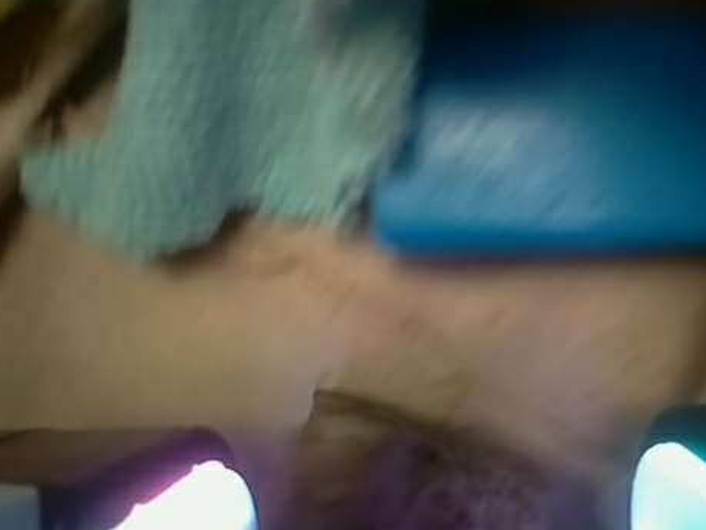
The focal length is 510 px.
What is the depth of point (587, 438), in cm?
7.3
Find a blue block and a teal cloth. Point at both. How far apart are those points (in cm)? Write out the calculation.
Blue block: pixel (584, 135), depth ~ 5.8 cm
Teal cloth: pixel (244, 112), depth ~ 6.1 cm
Offset across the image ~ 4.1 cm
Depth offset = 6.1 - 5.8 = 0.3 cm
Straight-line distance = sqrt(offset across the image**2 + depth offset**2) = sqrt(4.1**2 + 0.3**2) = 4.1 cm
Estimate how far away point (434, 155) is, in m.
0.059
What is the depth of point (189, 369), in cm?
7.6
